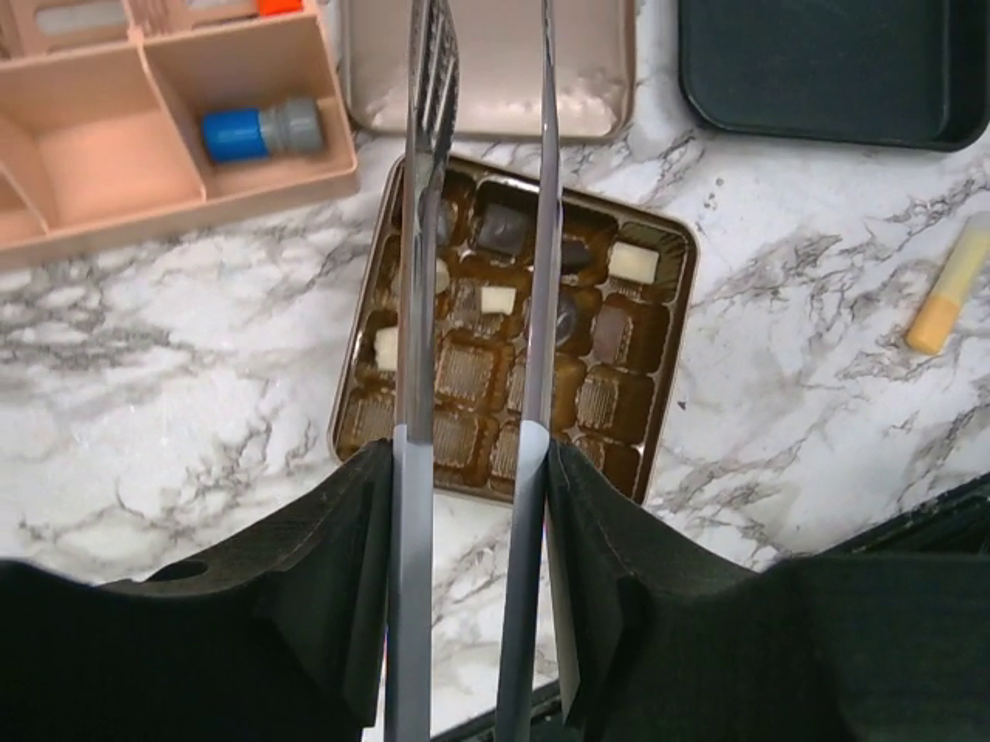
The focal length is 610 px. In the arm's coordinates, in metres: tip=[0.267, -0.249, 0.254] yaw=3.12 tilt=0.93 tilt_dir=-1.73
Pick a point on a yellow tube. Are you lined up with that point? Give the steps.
Yellow tube: pixel (936, 317)
Spot straight below the gripper: (423, 423)
Gap right in the image ~ 0.365 m
Gap up in the image ~ 0.073 m
Image right, in the arm's axes = (cos(yaw), sin(yaw)) = (cos(3.12), sin(3.12)) = (-1.000, 0.022)
Image up, in the arm's axes = (-sin(yaw), cos(yaw)) = (-0.022, -1.000)
Move = gap right * image right + gap up * image up = 0.365 * (-1.000, 0.022) + 0.073 * (-0.022, -1.000) = (-0.367, -0.065) m
New position = tip + move = (0.267, -0.249) + (-0.367, -0.065) = (-0.100, -0.314) m
Distance to move = sqrt((-0.367)**2 + (-0.065)**2) = 0.373 m
Lined up (within 0.02 m)? 0.373 >= 0.02, so no
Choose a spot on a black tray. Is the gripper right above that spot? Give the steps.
Black tray: pixel (832, 70)
Spot straight below the gripper: (423, 423)
Gap right in the image ~ 0.292 m
Gap up in the image ~ 0.252 m
Image right, in the arm's axes = (cos(yaw), sin(yaw)) = (cos(3.12), sin(3.12)) = (-1.000, 0.022)
Image up, in the arm's axes = (-sin(yaw), cos(yaw)) = (-0.022, -1.000)
Move = gap right * image right + gap up * image up = 0.292 * (-1.000, 0.022) + 0.252 * (-0.022, -1.000) = (-0.298, -0.246) m
New position = tip + move = (0.267, -0.249) + (-0.298, -0.246) = (-0.031, -0.495) m
Distance to move = sqrt((-0.298)**2 + (-0.246)**2) = 0.386 m
Lined up (within 0.02 m)? 0.386 >= 0.02, so no
